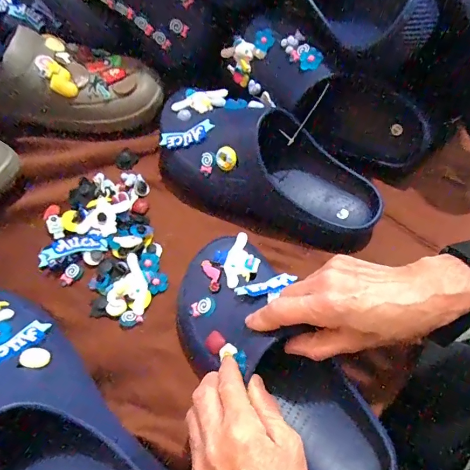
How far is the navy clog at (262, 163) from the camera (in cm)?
43.1
